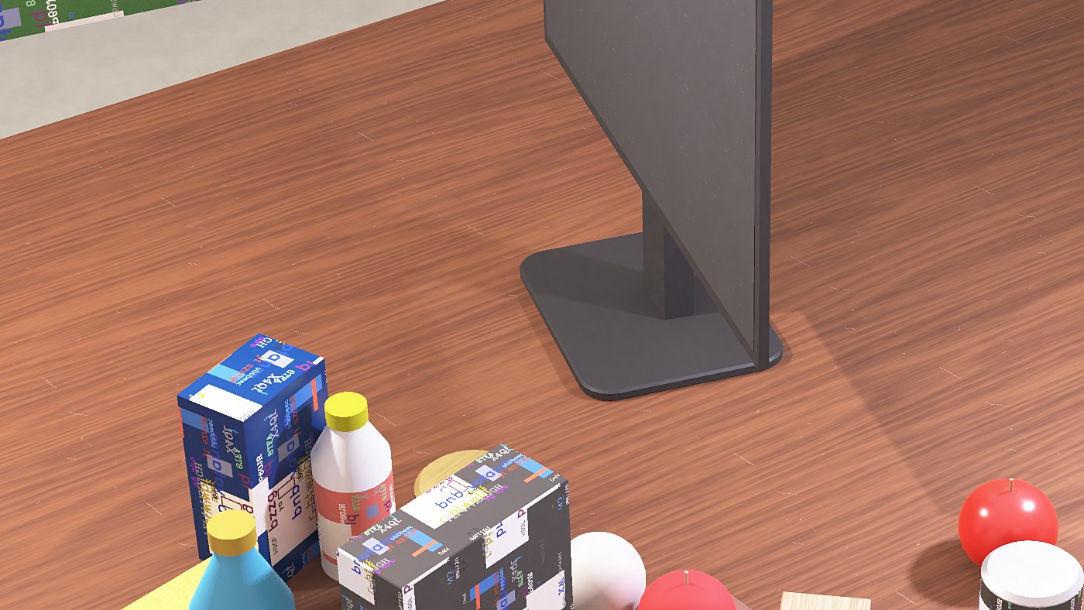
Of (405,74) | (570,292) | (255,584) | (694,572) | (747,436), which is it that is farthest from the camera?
(405,74)

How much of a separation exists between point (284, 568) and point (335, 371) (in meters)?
0.267

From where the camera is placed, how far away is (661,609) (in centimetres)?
183.6

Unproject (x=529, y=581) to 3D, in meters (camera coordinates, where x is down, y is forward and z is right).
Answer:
(0.176, 1.727, -0.008)

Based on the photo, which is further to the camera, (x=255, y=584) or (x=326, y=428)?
(x=326, y=428)

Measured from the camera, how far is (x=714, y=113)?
1937mm

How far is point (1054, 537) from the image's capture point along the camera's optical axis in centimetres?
191.7

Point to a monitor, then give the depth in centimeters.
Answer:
(696, 196), 202.0 centimeters

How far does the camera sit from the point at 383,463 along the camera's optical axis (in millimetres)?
1918

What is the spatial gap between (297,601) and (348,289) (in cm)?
40.8

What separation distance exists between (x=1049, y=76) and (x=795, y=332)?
0.495 meters

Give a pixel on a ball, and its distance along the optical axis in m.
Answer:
[605,573], 1.870 m

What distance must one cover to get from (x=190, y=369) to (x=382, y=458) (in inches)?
13.07

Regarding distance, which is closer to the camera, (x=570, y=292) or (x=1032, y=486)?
(x=1032, y=486)

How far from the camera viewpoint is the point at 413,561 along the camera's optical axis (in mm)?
1652

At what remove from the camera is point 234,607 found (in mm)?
1681

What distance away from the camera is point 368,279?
2299 mm

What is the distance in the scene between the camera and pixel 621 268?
2.280 metres

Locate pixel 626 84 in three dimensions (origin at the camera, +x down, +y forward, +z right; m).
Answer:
(-0.175, 2.153, 0.067)
